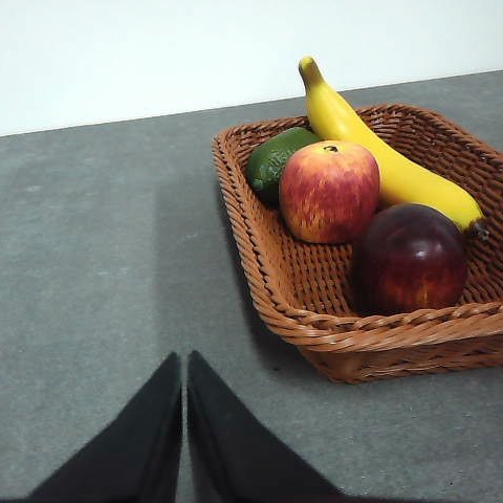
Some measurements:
Prompt: Which way must the camera pan, left or right, for the red apple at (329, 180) to arrive at the middle of the frame?
Response: right

Prompt: Sorting the image centre and the banana by x ascending, which comes first, the centre or the object?
Response: the centre

Prompt: Packing a shelf left to right in the order shown in the photo, does the banana go in after or before the green fruit at (268, 157)?
Response: after

